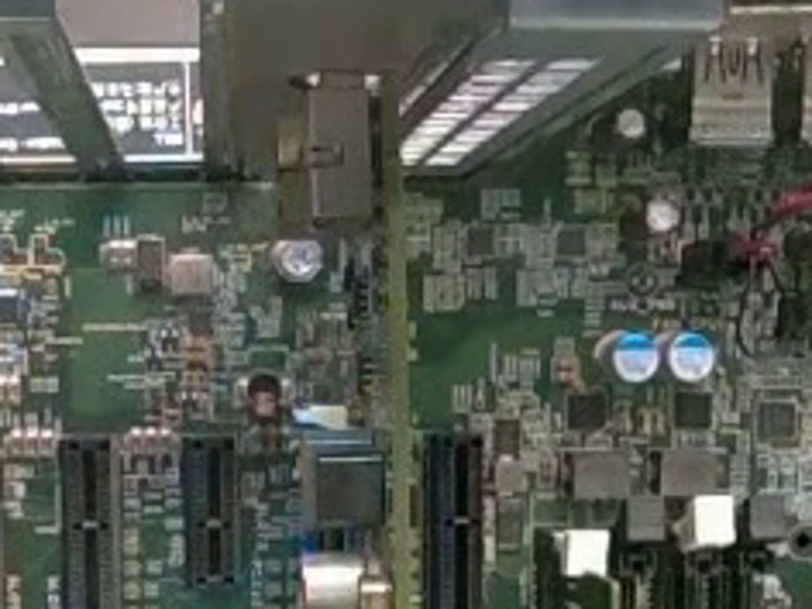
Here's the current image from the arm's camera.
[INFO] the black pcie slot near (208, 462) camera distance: 0.22 meters
